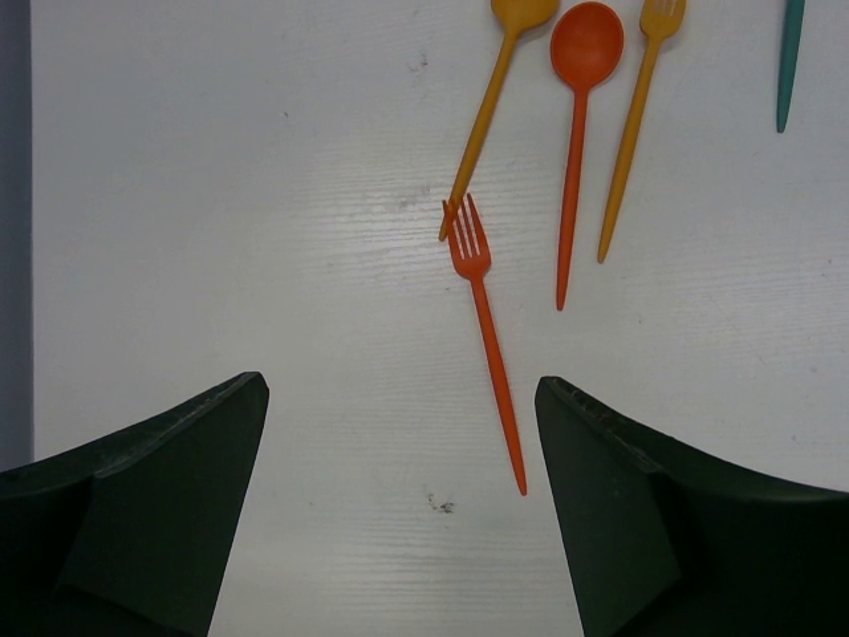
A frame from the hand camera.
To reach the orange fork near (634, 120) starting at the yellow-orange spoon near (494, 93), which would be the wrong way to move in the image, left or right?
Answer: Left.
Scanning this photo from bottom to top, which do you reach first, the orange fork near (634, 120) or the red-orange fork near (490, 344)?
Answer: The red-orange fork.
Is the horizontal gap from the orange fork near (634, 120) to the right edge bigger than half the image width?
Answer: No.
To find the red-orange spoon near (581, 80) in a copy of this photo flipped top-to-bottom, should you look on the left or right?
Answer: Right.
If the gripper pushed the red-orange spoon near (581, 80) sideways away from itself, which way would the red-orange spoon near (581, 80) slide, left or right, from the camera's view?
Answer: Right.
